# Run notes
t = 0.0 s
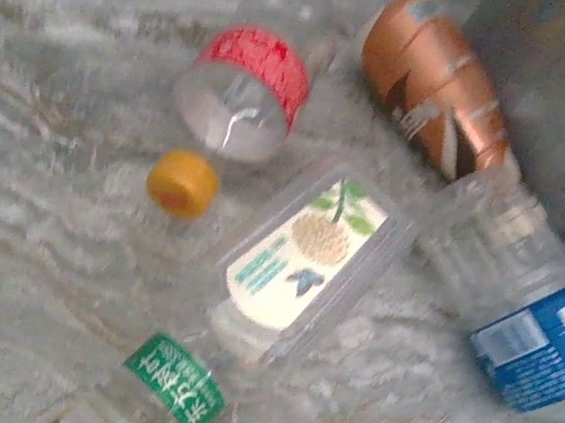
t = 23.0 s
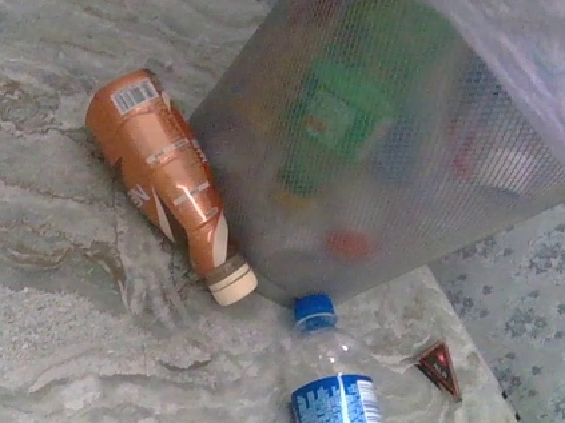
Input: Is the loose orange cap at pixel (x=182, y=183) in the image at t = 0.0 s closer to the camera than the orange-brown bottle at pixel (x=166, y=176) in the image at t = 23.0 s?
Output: yes
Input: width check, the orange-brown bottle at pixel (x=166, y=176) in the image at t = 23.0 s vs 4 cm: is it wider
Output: yes
